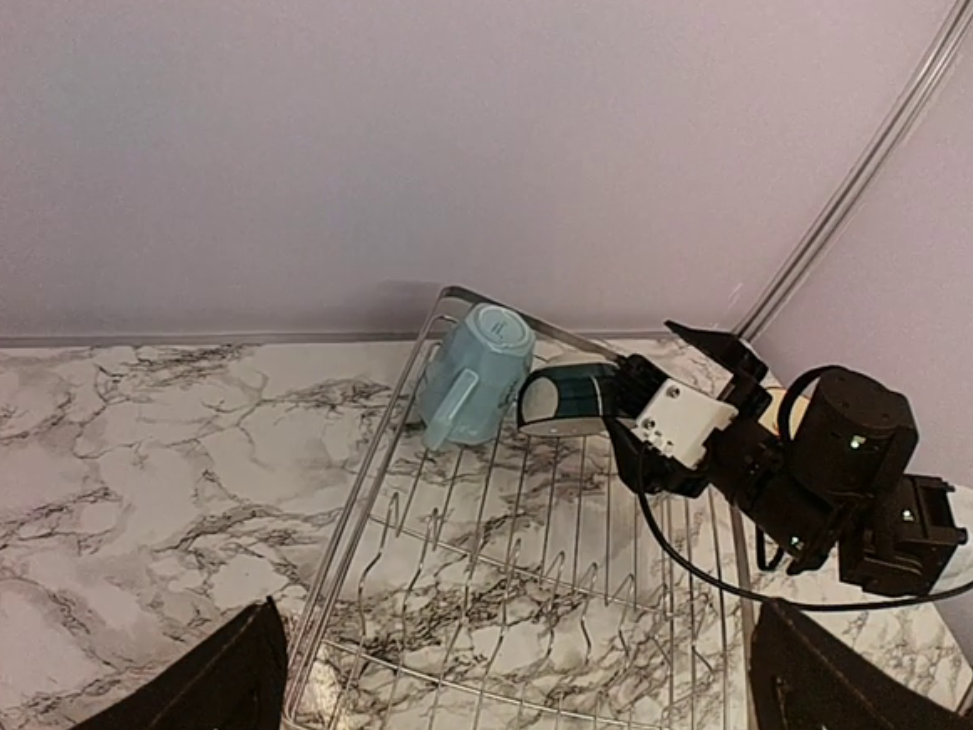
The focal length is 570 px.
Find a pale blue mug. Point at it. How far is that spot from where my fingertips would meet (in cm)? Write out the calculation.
Where the fingertips would meet: pixel (516, 641), depth ≈ 9.3 cm
Pale blue mug: pixel (479, 365), depth ≈ 44.5 cm
Forward = object depth - fingertip depth = 44.5 - 9.3 = 35.2 cm
Right of the fingertips ≈ -2.6 cm
Down from the fingertips ≈ -3.9 cm
Total distance = √(forward² + right² + down²) = √(35.2² + (-2.6)² + (-3.9)²) = 35.5 cm
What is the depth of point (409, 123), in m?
0.458
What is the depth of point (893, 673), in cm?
50.4
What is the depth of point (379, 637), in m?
0.369
